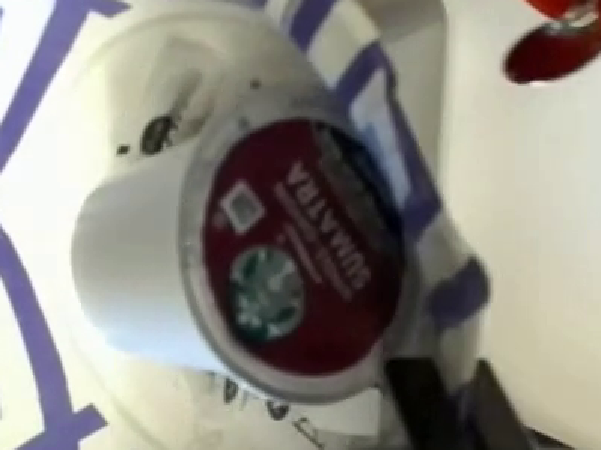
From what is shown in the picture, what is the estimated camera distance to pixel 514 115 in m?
0.576

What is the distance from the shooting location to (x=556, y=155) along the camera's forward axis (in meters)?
0.569

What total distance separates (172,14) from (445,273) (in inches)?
3.08

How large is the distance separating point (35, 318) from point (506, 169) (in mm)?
395

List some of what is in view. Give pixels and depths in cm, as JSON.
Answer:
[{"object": "coffee pod", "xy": [302, 247], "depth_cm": 17.9}]

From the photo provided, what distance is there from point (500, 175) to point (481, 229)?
34 millimetres

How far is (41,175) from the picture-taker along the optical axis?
0.742 ft

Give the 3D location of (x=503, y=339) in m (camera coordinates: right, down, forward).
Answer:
(0.113, 0.065, 0.623)

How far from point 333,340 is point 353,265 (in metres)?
0.013

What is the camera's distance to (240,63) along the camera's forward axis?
0.199 metres

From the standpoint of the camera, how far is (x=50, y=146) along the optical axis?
0.730ft

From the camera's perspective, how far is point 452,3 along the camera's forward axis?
58.0cm

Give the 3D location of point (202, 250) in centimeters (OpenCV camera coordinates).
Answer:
(-1.6, 0.4, 17.5)

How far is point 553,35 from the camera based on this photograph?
404 mm

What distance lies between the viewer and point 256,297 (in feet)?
0.582
